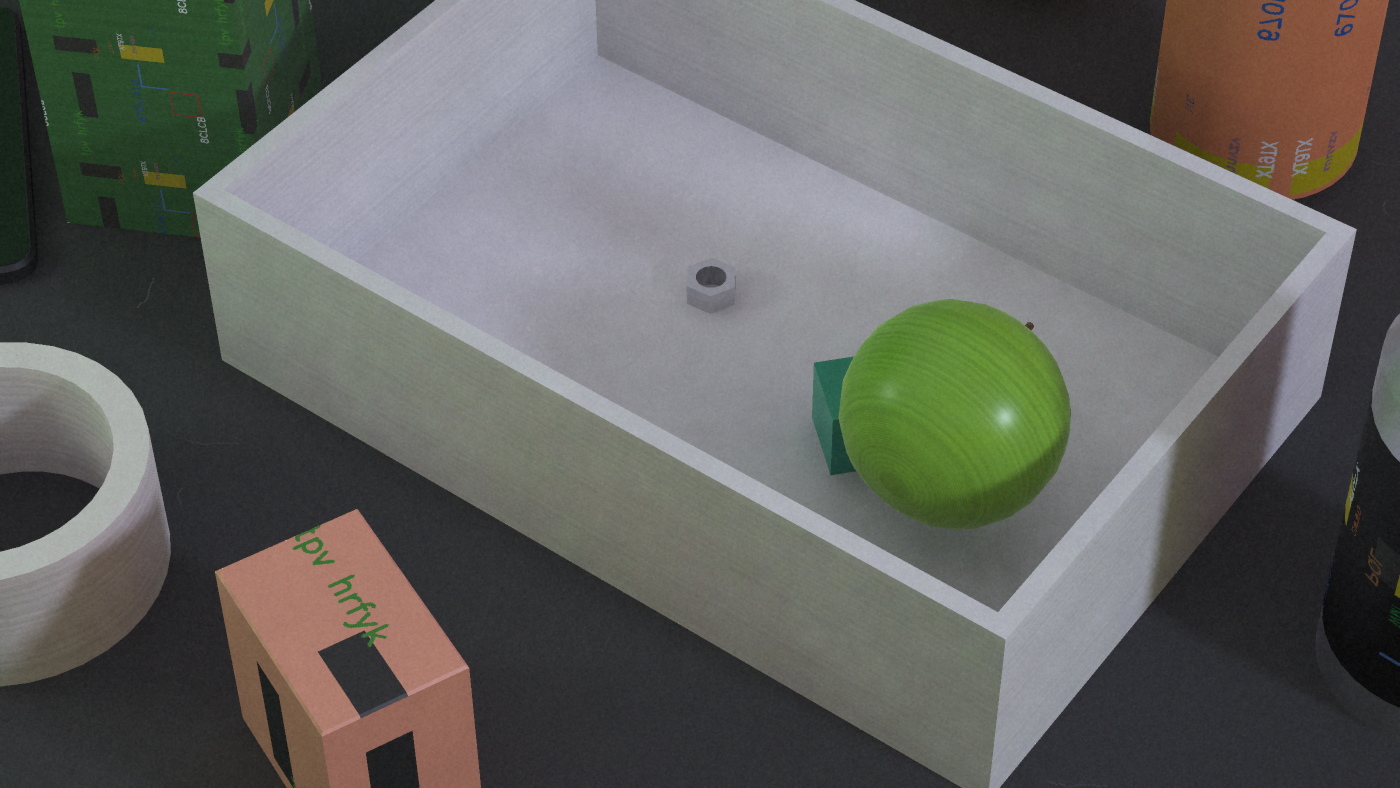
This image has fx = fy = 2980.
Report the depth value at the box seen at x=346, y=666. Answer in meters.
0.807
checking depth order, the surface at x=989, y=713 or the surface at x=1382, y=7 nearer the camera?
surface at x=989, y=713
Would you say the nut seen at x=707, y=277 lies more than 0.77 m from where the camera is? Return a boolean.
True
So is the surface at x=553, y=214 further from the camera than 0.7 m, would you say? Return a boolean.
True
